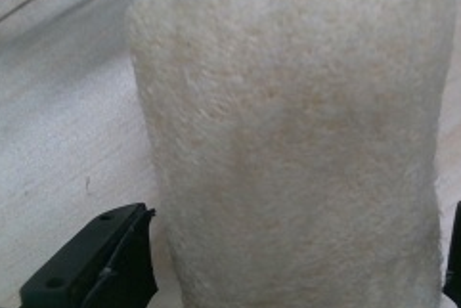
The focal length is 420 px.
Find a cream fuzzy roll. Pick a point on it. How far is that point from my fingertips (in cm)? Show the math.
Where the fingertips would meet: at (295, 228), depth ≈ 11.4 cm
Cream fuzzy roll: at (289, 173), depth ≈ 6.8 cm
Ahead = object depth − fingertip depth = 6.8 − 11.4 = -4.6 cm
Right of the fingertips ≈ -0.5 cm
Down from the fingertips ≈ -1.2 cm
Distance = √(ahead² + right² + down²) = √((-4.6)² + (-0.5)² + (-1.2)²) = 4.8 cm
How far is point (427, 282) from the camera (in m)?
0.07
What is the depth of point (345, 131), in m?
0.07
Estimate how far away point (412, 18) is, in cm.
6.2
